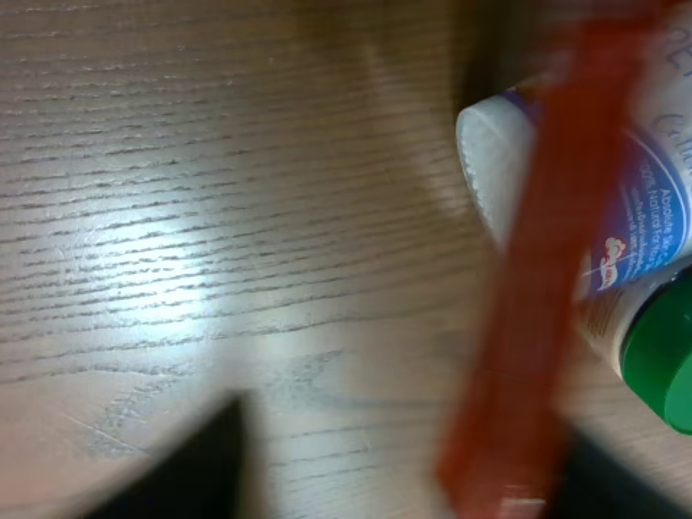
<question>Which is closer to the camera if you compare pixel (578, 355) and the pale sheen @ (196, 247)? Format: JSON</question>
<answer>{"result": "pale sheen @ (196, 247)"}</answer>
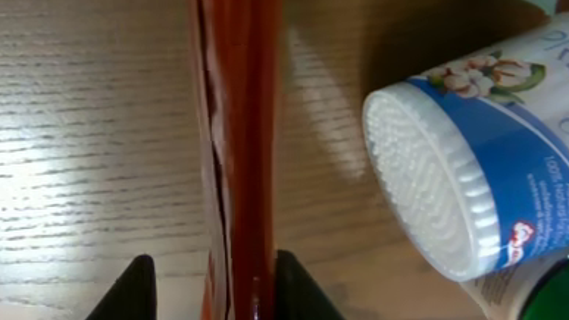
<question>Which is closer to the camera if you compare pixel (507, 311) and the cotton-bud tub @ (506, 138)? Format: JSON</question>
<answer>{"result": "cotton-bud tub @ (506, 138)"}</answer>
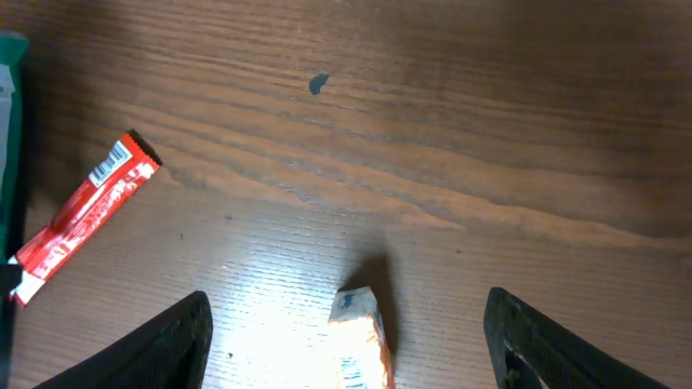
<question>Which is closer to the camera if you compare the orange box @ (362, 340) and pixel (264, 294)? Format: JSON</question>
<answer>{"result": "orange box @ (362, 340)"}</answer>
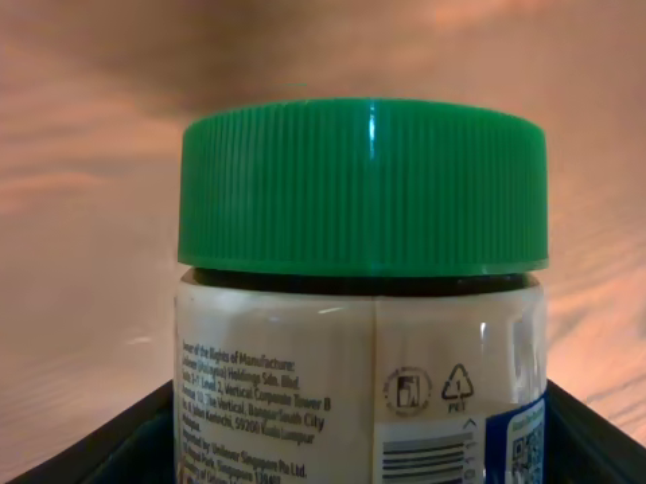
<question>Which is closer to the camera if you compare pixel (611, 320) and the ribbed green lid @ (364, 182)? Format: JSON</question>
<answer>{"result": "ribbed green lid @ (364, 182)"}</answer>
